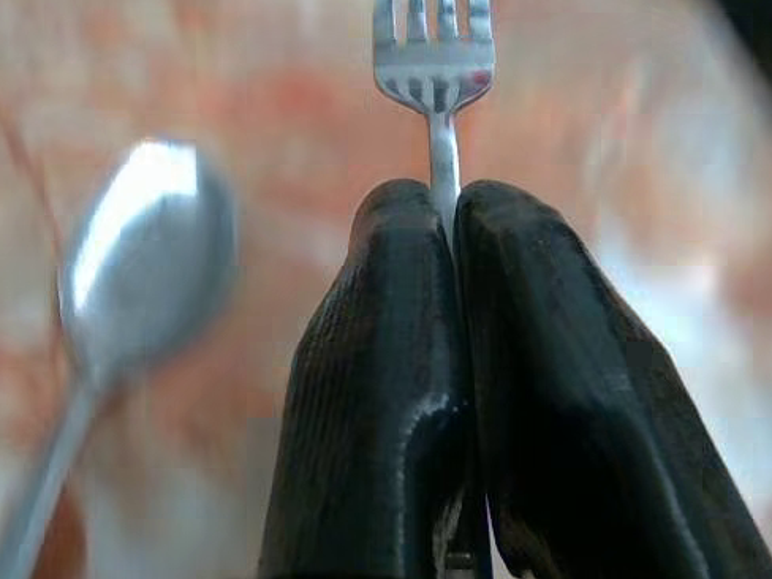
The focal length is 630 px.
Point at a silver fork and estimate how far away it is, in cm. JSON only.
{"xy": [440, 75], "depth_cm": 11.9}
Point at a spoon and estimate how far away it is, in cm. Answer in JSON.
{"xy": [149, 268], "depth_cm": 15.3}
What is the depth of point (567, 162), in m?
0.193
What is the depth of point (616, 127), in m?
0.208
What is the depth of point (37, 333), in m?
0.146
